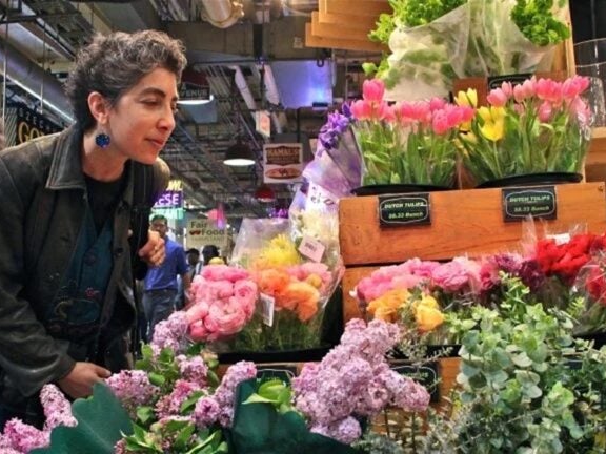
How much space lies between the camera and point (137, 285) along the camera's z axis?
2101mm

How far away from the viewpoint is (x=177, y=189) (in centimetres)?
1682

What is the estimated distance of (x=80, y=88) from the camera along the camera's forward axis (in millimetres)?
1757

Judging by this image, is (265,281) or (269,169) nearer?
(265,281)

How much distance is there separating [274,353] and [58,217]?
1.99 feet

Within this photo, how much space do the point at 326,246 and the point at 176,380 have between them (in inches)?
25.2

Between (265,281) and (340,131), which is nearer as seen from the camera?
(265,281)

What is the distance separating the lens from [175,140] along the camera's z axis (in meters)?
14.8

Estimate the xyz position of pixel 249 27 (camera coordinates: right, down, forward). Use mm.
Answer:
(-630, -2363, 8932)

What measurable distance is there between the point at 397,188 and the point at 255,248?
342 millimetres

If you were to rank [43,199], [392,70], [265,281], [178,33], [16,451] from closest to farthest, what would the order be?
[16,451] → [265,281] → [43,199] → [392,70] → [178,33]

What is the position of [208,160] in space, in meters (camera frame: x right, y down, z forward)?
(-2.16, -1.53, 17.26)

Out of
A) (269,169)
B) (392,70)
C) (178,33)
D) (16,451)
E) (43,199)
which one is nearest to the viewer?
(16,451)

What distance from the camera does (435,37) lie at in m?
1.98

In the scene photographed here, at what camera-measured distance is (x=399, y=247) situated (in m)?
1.61

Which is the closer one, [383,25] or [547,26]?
[547,26]

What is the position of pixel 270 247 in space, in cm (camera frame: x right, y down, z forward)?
(-7, 5, 166)

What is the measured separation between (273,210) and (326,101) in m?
11.6

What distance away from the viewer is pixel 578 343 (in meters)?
0.91

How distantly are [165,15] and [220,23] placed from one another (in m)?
2.54

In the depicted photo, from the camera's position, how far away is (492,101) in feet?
5.36

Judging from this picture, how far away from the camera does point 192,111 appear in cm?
1307

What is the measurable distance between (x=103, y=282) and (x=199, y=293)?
1.59 ft
